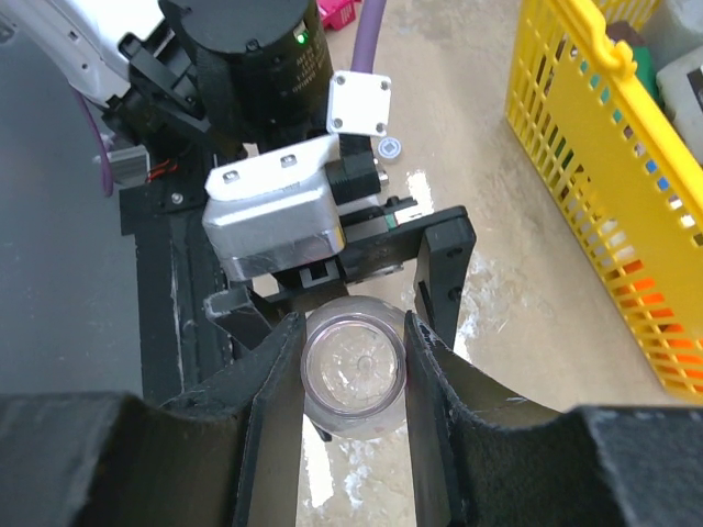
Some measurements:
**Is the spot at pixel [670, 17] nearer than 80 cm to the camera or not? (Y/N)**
Y

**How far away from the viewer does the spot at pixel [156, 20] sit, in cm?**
Roughly 23.8 cm from the viewpoint.

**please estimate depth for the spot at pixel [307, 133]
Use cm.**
It's about 22.5 cm away.

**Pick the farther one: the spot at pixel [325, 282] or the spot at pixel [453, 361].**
The spot at pixel [325, 282], it's more distant.

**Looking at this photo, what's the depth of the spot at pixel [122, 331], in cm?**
Looks like 52.0 cm.

